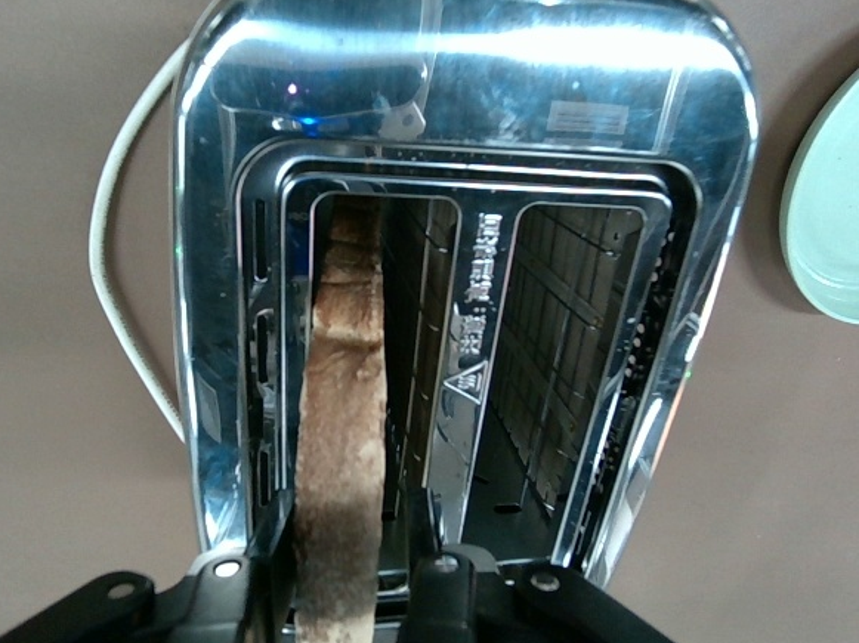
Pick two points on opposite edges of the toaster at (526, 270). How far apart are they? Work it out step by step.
True span ≈ 15.0 cm
Edge pixels: (175, 270), (722, 270)
Span in the image = 722 − 175 = 547 px
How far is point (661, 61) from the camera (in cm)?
13.3
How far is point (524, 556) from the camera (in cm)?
21.3
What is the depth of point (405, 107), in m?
0.13
